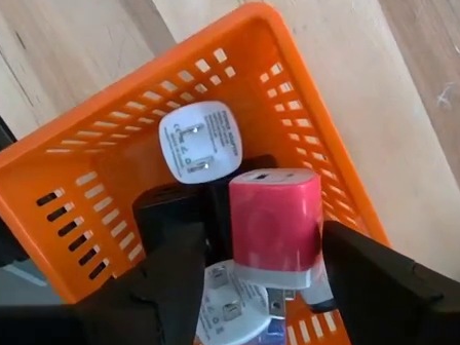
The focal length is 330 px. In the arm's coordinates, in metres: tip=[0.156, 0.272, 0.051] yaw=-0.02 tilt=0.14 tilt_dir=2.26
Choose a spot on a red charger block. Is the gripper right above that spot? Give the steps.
Red charger block: pixel (275, 226)
Spot straight below the gripper: (272, 234)
Gap right in the image ≈ 0.001 m
Gap up in the image ≈ 0.007 m
Image right, in the arm's axes = (cos(yaw), sin(yaw)) = (cos(-0.02), sin(-0.02)) = (1.000, -0.020)
Image up, in the arm's axes = (-sin(yaw), cos(yaw)) = (0.020, 1.000)
Move = gap right · image right + gap up · image up = 0.001 · (1.000, -0.020) + 0.007 · (0.020, 1.000) = (0.001, 0.007) m
Goal = tip + move = (0.156, 0.272) + (0.001, 0.007) = (0.157, 0.279) m
Distance to move = √(0.001² + 0.007²) = 0.007 m
Lined up (within 0.02 m)? 0.007 < 0.02, so yes
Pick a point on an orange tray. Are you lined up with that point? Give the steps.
Orange tray: pixel (37, 177)
Spot straight below the gripper: (272, 234)
Gap right in the image ≈ -0.091 m
Gap up in the image ≈ 0.014 m
Image right, in the arm's axes = (cos(yaw), sin(yaw)) = (cos(-0.02), sin(-0.02)) = (1.000, -0.020)
Image up, in the arm's axes = (-sin(yaw), cos(yaw)) = (0.020, 1.000)
Move = gap right · image right + gap up · image up = -0.091 · (1.000, -0.020) + 0.014 · (0.020, 1.000) = (-0.091, 0.016) m
Goal = tip + move = (0.156, 0.272) + (-0.091, 0.016) = (0.065, 0.288) m
Distance to move = √((-0.091)² + 0.016²) = 0.092 m
Lined up (within 0.02 m)? 0.092 ≥ 0.02, so no
